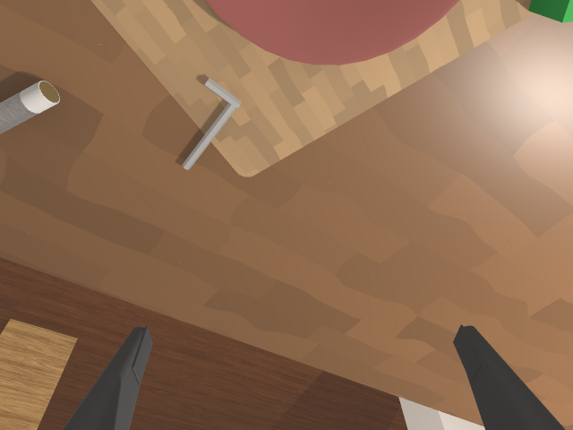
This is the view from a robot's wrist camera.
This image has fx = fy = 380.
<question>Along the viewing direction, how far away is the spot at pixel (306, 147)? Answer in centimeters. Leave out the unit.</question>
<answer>33.1</answer>
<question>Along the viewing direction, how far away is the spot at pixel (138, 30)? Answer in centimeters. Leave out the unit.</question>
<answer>26.7</answer>
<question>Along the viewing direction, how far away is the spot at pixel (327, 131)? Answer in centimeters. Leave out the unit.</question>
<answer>32.1</answer>
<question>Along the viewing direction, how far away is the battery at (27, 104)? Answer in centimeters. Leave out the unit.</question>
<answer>27.8</answer>
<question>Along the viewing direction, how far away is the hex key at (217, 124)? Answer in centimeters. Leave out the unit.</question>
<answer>30.6</answer>
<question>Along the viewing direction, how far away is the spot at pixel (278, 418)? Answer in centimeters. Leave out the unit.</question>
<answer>206.2</answer>
